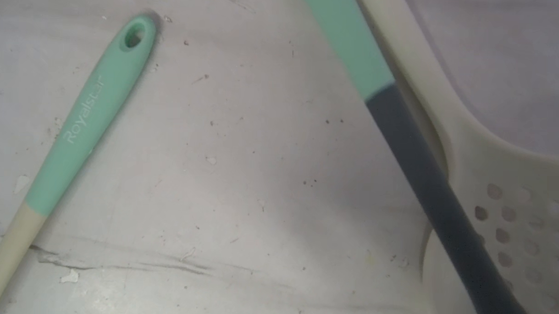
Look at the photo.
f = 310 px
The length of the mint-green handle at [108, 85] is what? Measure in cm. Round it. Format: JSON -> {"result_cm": 11}
